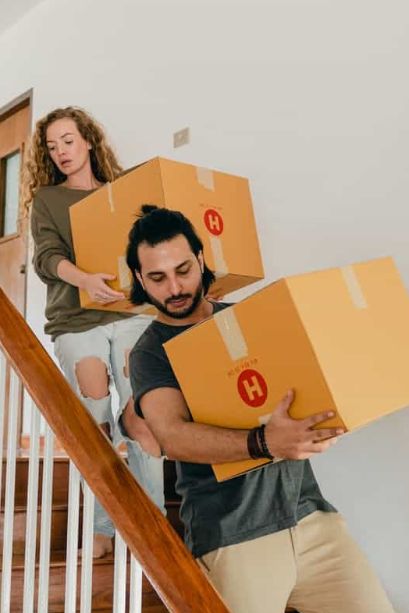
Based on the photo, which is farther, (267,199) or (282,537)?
(267,199)

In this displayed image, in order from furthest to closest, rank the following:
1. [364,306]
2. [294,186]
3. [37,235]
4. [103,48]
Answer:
[103,48], [294,186], [37,235], [364,306]

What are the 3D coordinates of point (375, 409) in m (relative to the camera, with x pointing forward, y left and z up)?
(1.70, -0.32, -0.19)

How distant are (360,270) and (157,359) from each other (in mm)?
463

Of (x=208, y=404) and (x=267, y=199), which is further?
(x=267, y=199)

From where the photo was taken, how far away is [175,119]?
3.78 m

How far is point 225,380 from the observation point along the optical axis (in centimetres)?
175

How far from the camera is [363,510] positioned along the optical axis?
2730 mm

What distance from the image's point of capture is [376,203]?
2.78 metres

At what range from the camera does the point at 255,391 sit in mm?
1710

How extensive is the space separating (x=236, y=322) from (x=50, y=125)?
1269 millimetres

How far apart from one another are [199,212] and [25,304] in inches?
112

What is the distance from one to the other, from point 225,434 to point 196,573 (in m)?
0.27

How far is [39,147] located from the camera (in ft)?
9.05

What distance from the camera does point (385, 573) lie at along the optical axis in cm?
262

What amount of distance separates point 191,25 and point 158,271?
2.04 meters

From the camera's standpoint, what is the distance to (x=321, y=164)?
3.01 metres

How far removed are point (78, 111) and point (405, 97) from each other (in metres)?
0.97

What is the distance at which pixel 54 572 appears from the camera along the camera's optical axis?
101 inches

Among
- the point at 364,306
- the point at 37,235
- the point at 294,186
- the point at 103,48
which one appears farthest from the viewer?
the point at 103,48

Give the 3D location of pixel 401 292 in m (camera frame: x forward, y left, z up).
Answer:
(1.88, -0.41, 0.03)

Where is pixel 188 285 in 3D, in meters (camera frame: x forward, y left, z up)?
(1.99, 0.03, 0.04)

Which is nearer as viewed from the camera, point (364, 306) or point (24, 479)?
point (364, 306)
